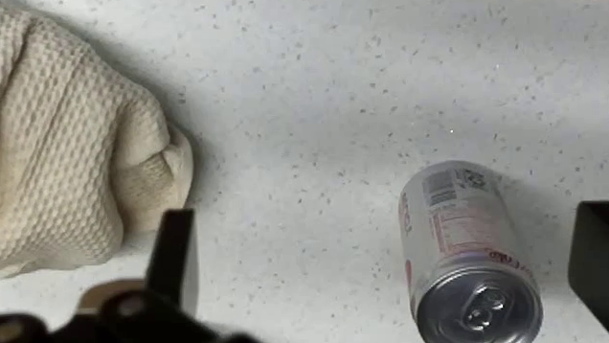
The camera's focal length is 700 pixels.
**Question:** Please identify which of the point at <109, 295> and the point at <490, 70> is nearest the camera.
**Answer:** point at <109, 295>

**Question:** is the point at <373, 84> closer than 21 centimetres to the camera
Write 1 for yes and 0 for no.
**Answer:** 0

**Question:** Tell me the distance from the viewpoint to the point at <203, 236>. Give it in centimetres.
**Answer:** 43.0

